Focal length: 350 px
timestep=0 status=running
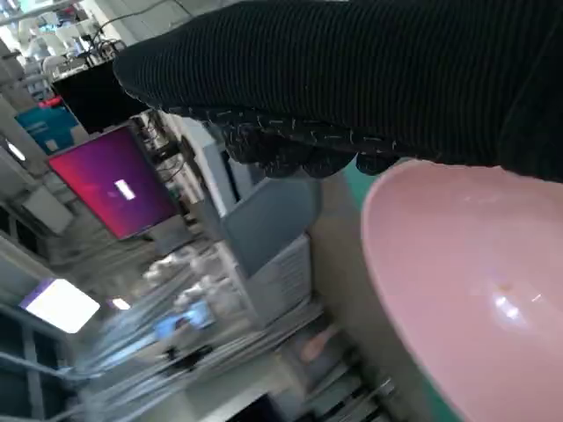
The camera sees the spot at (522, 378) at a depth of 0.246 metres.
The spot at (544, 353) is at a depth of 0.242 metres.
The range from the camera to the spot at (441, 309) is 0.278 metres.
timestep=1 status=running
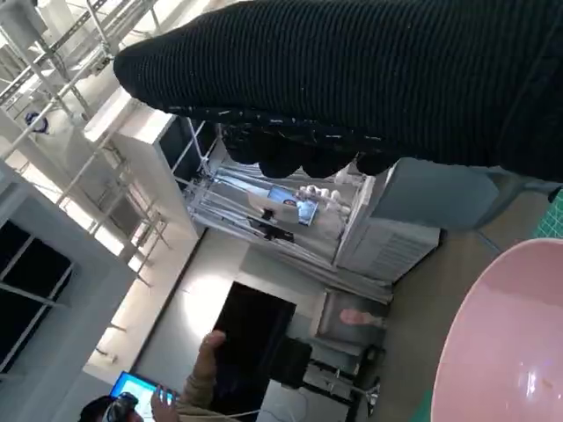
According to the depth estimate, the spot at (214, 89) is 0.090 metres from the camera.
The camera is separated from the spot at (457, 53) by 0.069 metres.
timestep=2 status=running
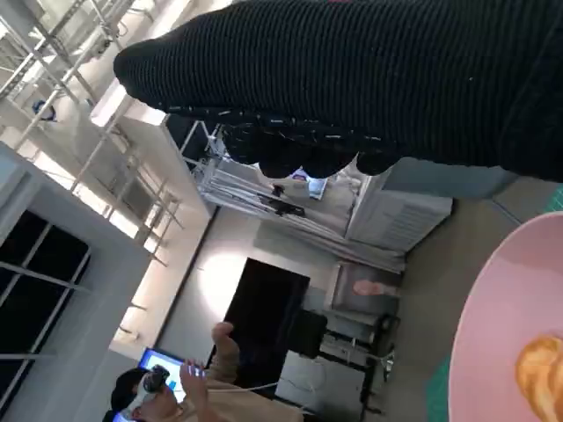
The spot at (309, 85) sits 0.078 metres from the camera.
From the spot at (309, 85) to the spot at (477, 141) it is 0.037 metres.
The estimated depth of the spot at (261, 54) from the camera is 0.081 metres.
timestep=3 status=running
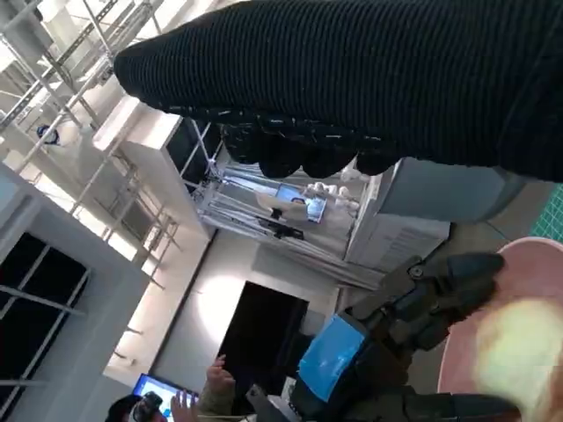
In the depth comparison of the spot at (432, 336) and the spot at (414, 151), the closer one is the spot at (414, 151).
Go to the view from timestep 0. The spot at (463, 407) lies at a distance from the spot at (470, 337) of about 0.050 metres.
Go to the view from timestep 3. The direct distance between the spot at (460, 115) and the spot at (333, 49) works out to 0.032 metres.
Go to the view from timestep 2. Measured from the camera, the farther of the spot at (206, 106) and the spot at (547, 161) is the spot at (206, 106).
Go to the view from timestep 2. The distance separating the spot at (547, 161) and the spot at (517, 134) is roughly 0.007 metres.
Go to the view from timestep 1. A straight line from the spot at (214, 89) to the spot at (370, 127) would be 0.040 metres long.
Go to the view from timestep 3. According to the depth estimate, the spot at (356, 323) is 0.180 metres from the camera.
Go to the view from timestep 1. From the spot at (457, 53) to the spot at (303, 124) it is 0.036 metres.
